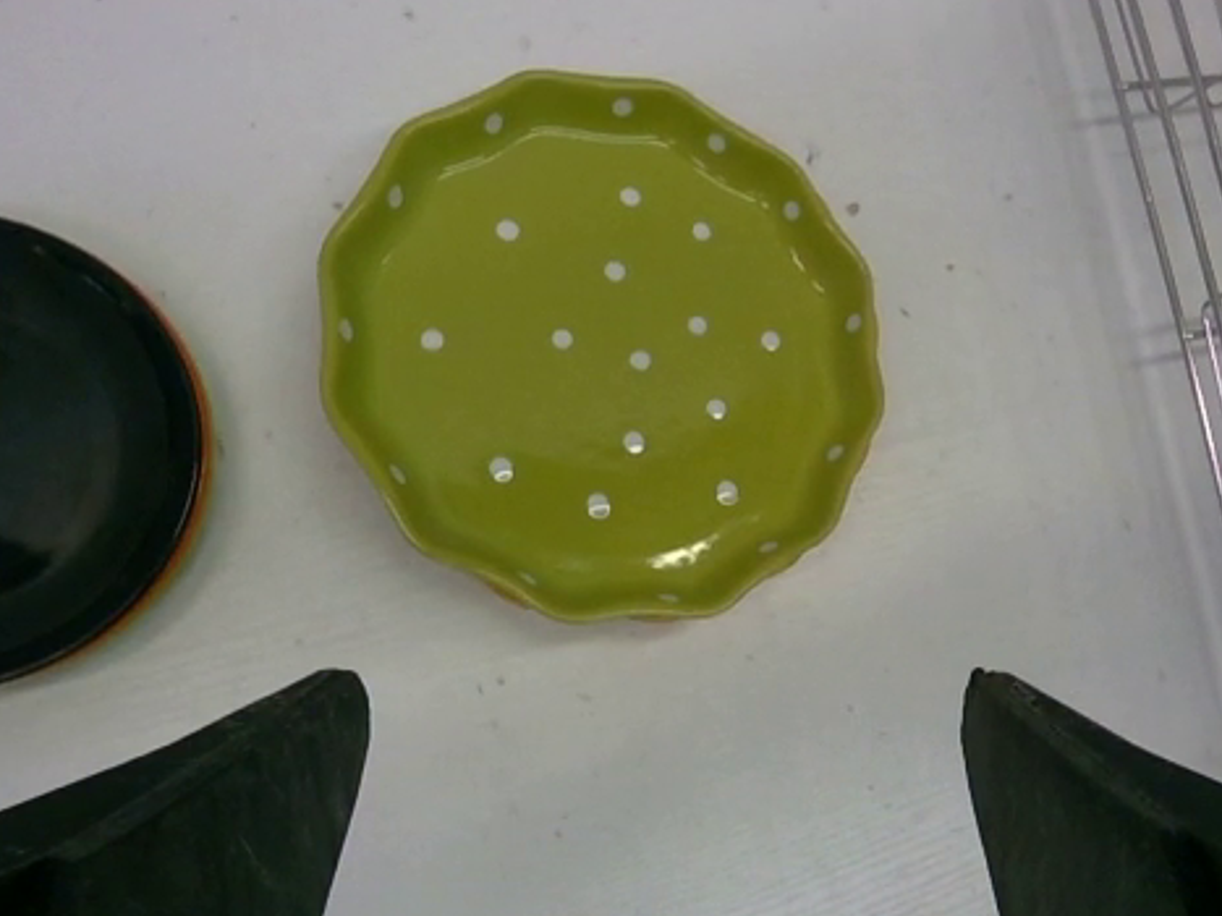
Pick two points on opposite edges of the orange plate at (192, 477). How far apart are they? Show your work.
Physical size: about 13.8 cm
Opposite edges: (31, 229), (31, 671)
Apparent size = 671 - 229 = 442 px
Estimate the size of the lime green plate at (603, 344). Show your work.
Physical size: about 18.7 cm
Opposite edges: (356, 199), (844, 501)
Apparent size = sqrt((844 - 356)^2 + (501 - 199)^2) = 574 px
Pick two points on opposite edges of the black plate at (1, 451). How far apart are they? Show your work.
Physical size: about 13.8 cm
Opposite edges: (32, 229), (32, 671)
Apparent size = 671 - 229 = 442 px
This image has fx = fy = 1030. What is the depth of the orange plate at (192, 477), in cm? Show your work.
Distance = focal length * physical size / apparent size = 1030 * 13.8 / 442 = 32.2 cm
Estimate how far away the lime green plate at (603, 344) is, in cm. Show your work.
Distance = focal length * physical size / apparent size = 1030 * 18.7 / 574 = 33.6 cm
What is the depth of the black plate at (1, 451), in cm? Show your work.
Distance = focal length * physical size / apparent size = 1030 * 13.8 / 442 = 32.2 cm
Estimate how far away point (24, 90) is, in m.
0.34
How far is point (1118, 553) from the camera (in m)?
0.42
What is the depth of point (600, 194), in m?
0.36
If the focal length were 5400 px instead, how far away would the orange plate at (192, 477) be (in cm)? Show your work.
Distance = focal length * physical size / apparent size = 5400 * 13.8 / 442 = 168.6 cm
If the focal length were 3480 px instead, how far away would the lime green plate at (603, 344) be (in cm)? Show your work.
Distance = focal length * physical size / apparent size = 3480 * 18.7 / 574 = 113.4 cm
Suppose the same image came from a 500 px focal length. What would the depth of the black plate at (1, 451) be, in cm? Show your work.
Distance = focal length * physical size / apparent size = 500 * 13.8 / 442 = 15.6 cm
